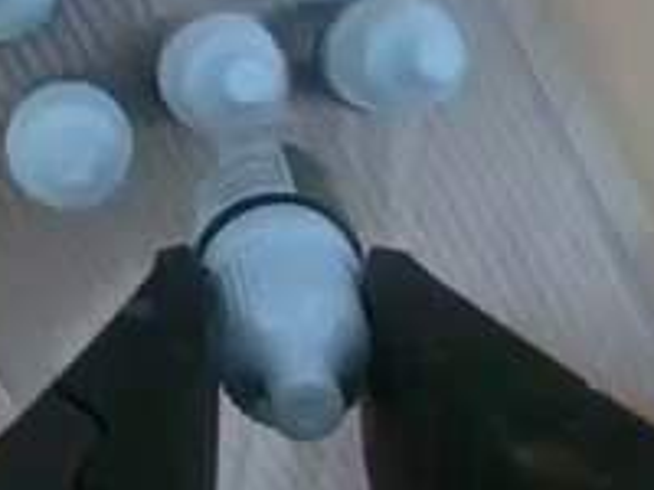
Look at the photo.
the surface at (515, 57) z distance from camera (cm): 19.3
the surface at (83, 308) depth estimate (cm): 17.9
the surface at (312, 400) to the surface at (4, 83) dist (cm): 9.9
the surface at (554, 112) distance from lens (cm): 19.7
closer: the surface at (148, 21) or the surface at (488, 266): surface at (148, 21)
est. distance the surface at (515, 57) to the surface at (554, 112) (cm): 1.3
